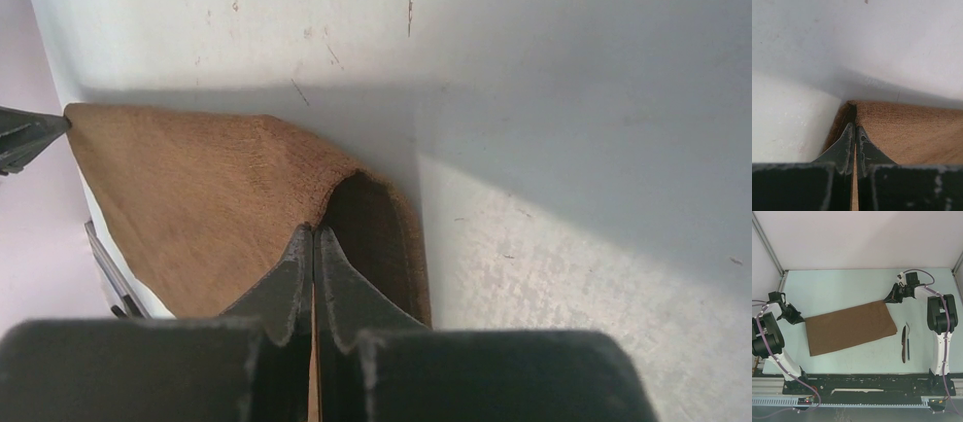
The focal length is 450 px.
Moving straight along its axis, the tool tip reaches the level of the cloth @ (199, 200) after nine centimetres.
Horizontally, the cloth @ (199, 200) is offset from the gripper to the left.
